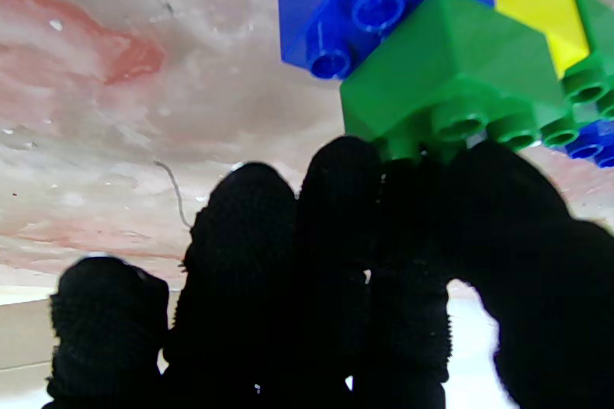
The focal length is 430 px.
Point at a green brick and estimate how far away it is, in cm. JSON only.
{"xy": [456, 80], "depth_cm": 8.2}
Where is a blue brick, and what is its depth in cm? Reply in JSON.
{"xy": [341, 8], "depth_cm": 8.3}
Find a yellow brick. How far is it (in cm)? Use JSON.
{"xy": [535, 1], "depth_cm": 9.4}
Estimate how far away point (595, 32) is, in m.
0.101
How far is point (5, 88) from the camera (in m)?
0.131
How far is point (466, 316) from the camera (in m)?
0.579
